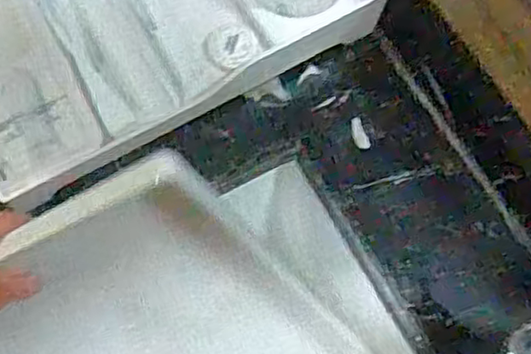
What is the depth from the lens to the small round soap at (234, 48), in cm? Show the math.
Opposite edges: (208, 59), (254, 34)
True span across the view: about 4.1 cm
Apparent span = sqrt((254 - 208)^2 + (59 - 34)^2) = 52 px
Focal length: about 670 px
Distance from the camera = focal length * true span / apparent span = 670 * 4.1 / 52 = 52.8 cm
